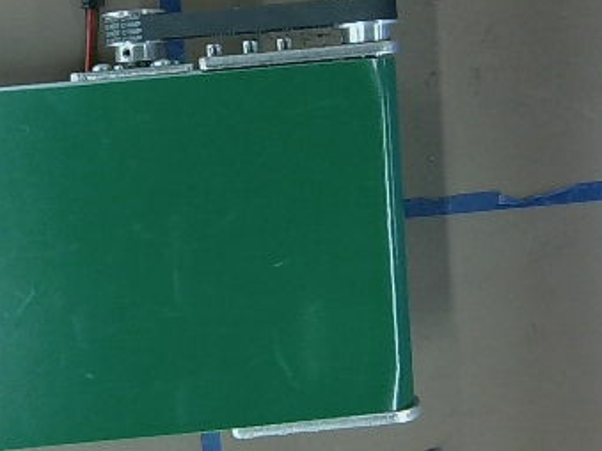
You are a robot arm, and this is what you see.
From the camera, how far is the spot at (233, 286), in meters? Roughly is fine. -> 0.35 m
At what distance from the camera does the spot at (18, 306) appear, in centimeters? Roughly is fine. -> 34 cm
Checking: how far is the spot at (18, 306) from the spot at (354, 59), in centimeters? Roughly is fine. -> 17 cm
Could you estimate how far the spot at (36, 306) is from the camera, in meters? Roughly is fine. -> 0.34 m
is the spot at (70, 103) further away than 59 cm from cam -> no
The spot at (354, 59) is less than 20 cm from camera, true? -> no
